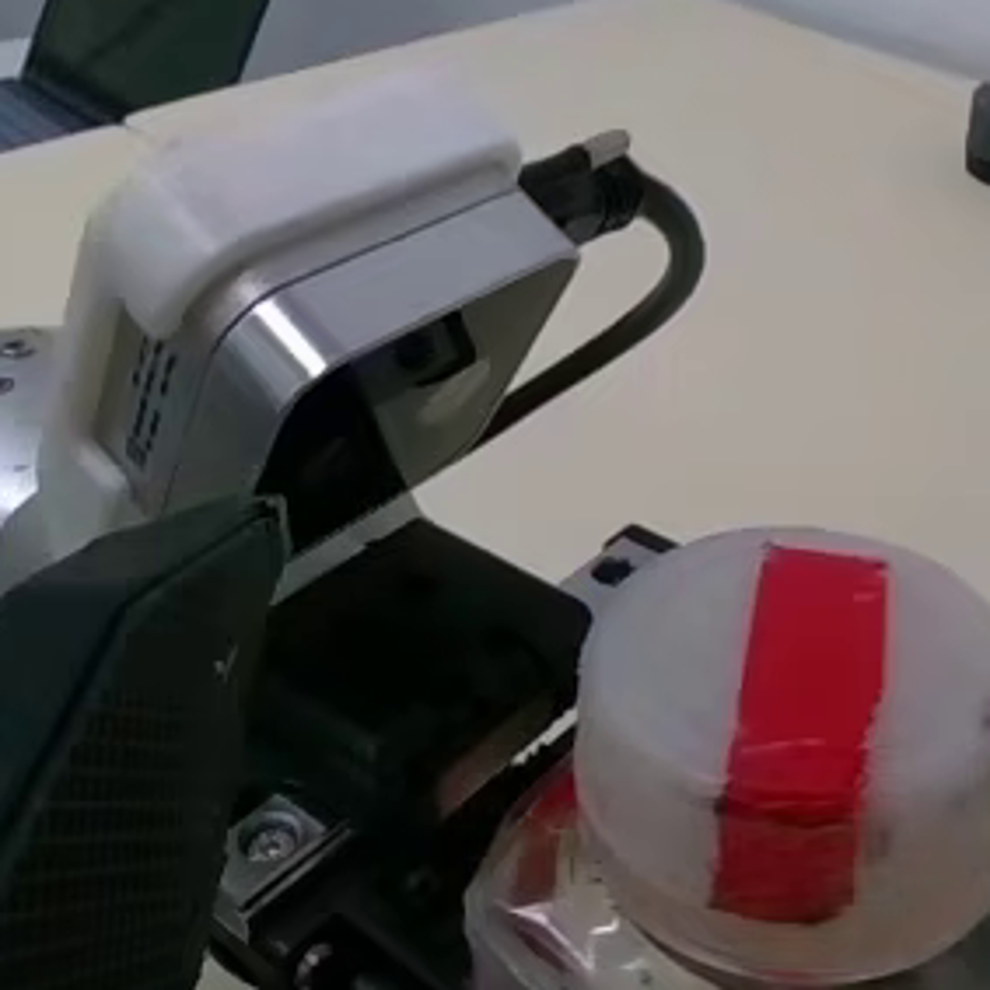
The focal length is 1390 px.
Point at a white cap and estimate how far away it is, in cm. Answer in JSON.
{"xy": [806, 697], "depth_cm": 11.9}
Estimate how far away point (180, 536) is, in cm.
8.9
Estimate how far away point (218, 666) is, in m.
0.087
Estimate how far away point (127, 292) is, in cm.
13.2
